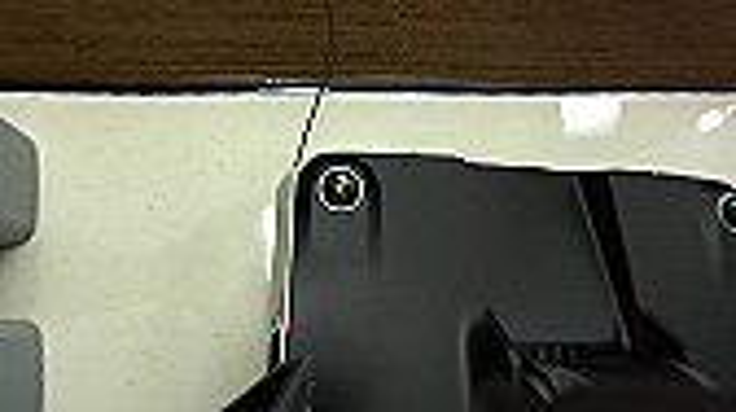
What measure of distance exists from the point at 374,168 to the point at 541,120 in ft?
1.87

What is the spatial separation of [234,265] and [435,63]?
0.59 meters

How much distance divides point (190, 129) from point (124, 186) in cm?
15.6

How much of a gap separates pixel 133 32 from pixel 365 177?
62.5 centimetres

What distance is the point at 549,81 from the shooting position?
91.3 cm

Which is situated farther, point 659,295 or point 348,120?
point 348,120

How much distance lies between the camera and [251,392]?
103 millimetres

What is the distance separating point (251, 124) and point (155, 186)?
21.0cm

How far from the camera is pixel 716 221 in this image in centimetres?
55.0

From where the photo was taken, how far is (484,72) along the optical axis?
2.902 feet

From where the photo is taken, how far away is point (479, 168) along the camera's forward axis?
53.4 centimetres

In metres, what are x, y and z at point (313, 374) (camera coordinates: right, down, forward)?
(-0.056, 0.172, 0.405)

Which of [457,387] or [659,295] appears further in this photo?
[659,295]

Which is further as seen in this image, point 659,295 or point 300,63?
point 300,63

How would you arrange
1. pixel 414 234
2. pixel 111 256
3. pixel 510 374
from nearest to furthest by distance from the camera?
pixel 510 374
pixel 414 234
pixel 111 256

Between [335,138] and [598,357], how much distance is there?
0.57m

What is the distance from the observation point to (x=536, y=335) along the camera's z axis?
472 millimetres

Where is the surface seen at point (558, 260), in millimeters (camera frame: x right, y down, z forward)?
(250, 72, 522)

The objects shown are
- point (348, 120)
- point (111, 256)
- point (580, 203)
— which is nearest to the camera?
point (580, 203)

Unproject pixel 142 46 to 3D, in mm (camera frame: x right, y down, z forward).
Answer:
(-440, -313, 775)

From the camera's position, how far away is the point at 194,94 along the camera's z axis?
0.78 metres

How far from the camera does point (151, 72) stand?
773 millimetres

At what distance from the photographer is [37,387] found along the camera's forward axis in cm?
62.1
